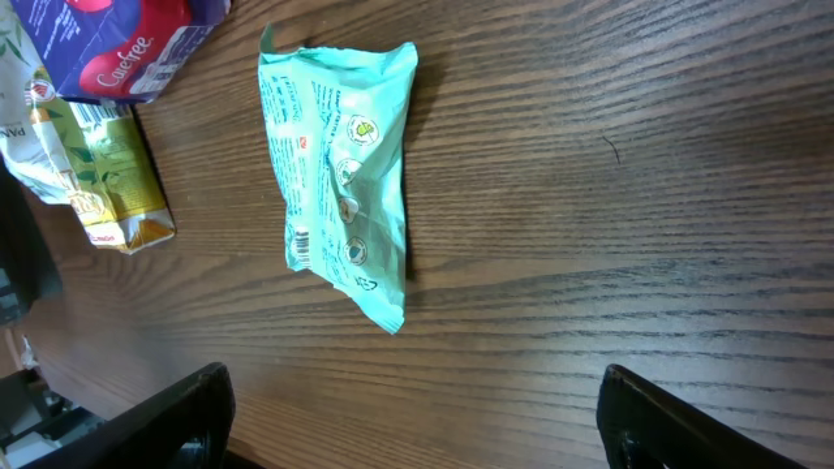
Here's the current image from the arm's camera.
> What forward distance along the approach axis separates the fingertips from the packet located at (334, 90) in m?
Still 0.095 m.
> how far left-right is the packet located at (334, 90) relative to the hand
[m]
Estimate: 0.030 m to the left.
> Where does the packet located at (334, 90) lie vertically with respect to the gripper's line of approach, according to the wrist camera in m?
Nudge it 0.054 m up.
